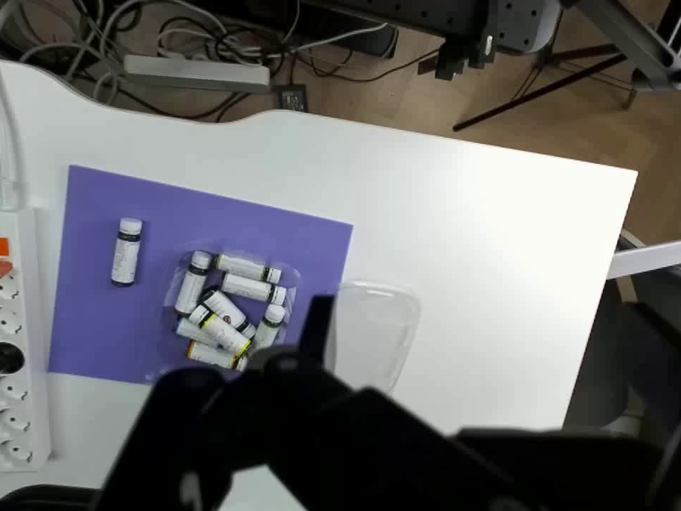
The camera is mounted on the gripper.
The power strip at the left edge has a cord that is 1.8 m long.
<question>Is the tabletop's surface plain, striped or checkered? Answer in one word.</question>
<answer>Plain</answer>
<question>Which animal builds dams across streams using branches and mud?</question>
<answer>Beavers build dams out of branches and mud.</answer>
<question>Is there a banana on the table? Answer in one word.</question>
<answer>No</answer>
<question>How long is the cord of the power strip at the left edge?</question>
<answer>The power strip's cord is 1.8 m long.</answer>
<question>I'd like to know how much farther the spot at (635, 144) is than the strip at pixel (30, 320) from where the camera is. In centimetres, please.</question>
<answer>Along the optical axis, the spot at (635, 144) is offset behind the strip at pixel (30, 320) by 92.2cm.</answer>
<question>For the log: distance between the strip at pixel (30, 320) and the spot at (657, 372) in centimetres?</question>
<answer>The distance of the strip at pixel (30, 320) from the spot at (657, 372) is about 65.4cm.</answer>
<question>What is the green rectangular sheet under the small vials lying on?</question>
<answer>A white table; the sheet is purple.</answer>
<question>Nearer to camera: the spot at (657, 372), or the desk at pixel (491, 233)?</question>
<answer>Looking at the spot at (657, 372) and the desk at pixel (491, 233), what sits nearer the lens is the spot at (657, 372).</answer>
